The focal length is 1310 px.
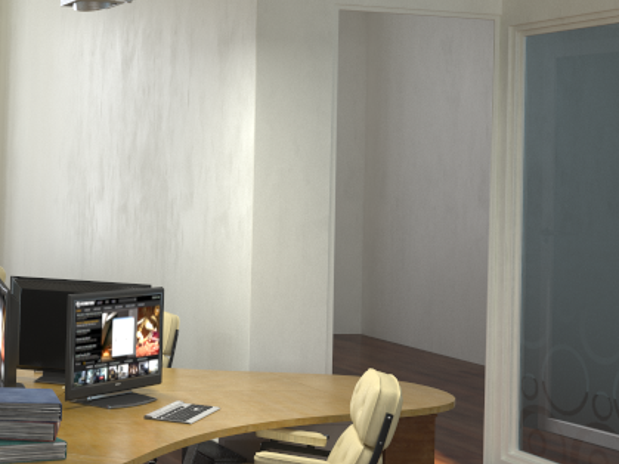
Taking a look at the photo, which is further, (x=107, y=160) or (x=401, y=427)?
(x=107, y=160)

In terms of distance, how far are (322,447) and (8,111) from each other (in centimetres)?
822

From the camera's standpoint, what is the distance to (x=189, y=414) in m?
6.32

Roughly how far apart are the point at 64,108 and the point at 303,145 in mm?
4279

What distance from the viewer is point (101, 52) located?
11.3 m

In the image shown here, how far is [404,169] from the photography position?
16.0m

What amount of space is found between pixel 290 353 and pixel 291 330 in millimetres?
151

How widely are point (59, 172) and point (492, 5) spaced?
481 centimetres

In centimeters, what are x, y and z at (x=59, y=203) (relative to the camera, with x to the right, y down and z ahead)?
(-234, -26, 1233)

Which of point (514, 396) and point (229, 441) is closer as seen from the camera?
point (229, 441)

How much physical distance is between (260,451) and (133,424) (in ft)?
2.45

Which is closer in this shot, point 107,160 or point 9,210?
point 107,160

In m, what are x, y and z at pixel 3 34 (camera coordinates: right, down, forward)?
(-3.40, -2.21, 14.43)

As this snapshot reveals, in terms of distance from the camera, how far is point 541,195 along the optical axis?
356 inches

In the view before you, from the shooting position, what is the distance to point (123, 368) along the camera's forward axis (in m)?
6.63

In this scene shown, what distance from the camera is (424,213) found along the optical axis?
15.6m

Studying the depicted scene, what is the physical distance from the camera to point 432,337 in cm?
1546

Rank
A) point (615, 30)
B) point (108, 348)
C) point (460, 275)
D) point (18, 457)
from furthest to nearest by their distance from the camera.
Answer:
point (460, 275) > point (615, 30) > point (108, 348) > point (18, 457)

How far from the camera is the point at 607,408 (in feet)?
27.9

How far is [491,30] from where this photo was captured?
47.4 feet

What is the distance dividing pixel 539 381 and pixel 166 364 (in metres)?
2.41

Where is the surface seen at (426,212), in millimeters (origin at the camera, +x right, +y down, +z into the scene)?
(1267, -240, 15556)

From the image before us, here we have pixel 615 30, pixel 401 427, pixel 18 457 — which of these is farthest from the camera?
pixel 615 30
